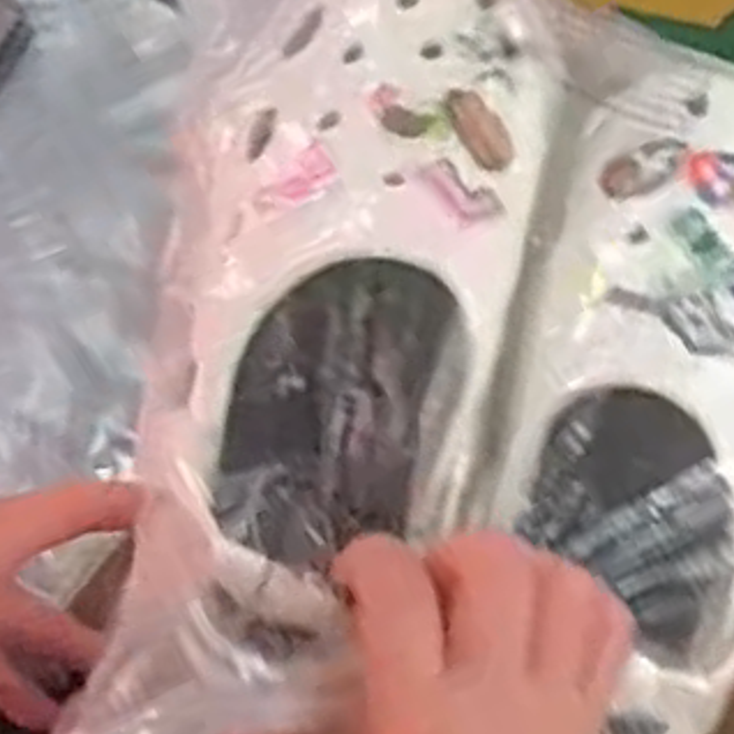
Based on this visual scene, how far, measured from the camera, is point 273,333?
0.423 m

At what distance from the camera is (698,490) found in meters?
0.423

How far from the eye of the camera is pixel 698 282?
45.2 cm

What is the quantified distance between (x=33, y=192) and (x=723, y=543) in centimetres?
37.4

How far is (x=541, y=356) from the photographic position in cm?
43.4

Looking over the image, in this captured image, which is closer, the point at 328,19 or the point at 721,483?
the point at 721,483

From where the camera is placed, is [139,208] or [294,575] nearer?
[294,575]

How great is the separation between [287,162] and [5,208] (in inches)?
9.30

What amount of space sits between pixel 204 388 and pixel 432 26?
0.148 meters

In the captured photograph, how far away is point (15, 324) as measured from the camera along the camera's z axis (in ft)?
1.992

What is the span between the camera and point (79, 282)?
2.004ft

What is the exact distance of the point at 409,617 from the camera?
1.280ft

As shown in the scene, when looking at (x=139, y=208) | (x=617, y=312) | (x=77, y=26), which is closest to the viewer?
(x=617, y=312)

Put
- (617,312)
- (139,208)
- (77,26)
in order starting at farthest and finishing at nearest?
(77,26)
(139,208)
(617,312)

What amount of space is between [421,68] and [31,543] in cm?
19.6

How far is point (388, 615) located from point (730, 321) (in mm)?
151

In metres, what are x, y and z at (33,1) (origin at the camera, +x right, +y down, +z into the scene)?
(-0.166, -0.182, 0.733)

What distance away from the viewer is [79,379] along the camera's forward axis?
1.921 feet

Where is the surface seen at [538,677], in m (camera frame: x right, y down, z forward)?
(0.048, 0.086, 0.385)

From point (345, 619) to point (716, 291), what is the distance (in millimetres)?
164

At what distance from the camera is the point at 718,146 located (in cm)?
46.6

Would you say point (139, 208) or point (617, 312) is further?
point (139, 208)

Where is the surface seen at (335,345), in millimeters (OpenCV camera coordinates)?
(-9, -6, 423)
